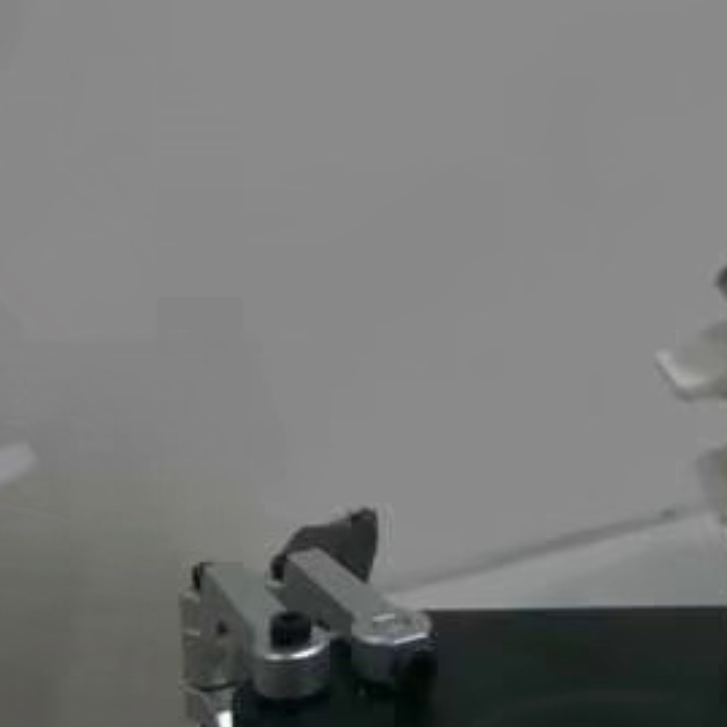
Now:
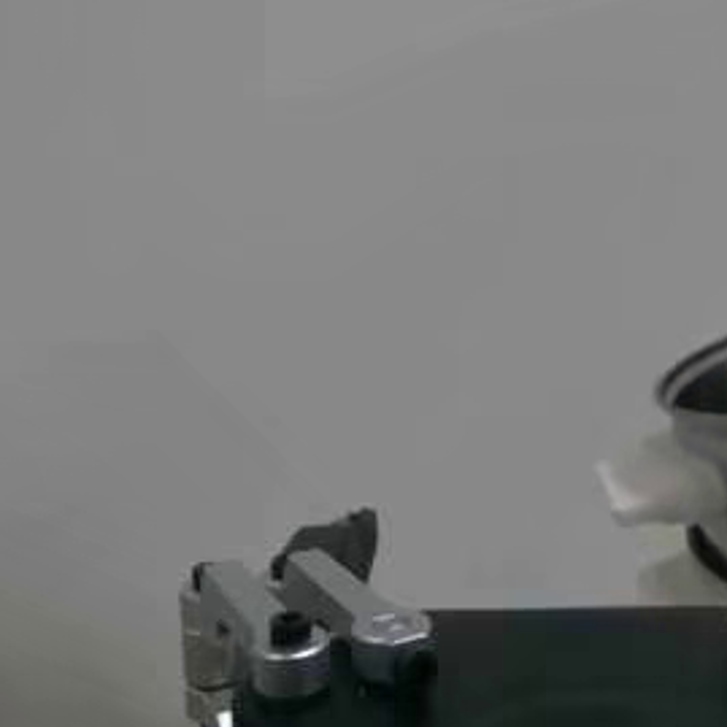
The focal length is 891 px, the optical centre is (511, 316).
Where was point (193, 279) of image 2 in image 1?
[260, 184]
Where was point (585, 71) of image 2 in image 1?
out of view
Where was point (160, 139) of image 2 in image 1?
[228, 45]
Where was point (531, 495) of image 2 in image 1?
[585, 401]
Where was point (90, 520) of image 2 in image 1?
[164, 414]
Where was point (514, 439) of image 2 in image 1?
[570, 346]
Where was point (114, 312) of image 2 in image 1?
[185, 215]
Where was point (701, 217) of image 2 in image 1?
out of view
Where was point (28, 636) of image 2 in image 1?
[107, 522]
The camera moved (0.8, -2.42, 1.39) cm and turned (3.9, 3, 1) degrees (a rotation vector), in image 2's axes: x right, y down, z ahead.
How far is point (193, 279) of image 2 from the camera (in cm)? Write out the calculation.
Same point in image 1: (260, 184)
Lens distortion: small
Corrected for the turn = (260, 184) rotated by (-3.9, -3, -1) degrees = (209, 249)
Parallax in y = 249 - 279 = -30 px
Pixels from centre = 249 - 316 = -67 px
Depth = (focal length * move down - pixels from centre * move ahead) / parallax = (891 * (-2.42) - (-67) * 1.39) / (-30) = (-2156.22 - (-93.13)) / (-30) = -2063.09 / (-30) = 68.8 cm
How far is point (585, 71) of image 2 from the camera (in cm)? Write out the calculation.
Same point in image 1: out of view, so can't triangulate
Estimated depth ≈ 67.9 cm
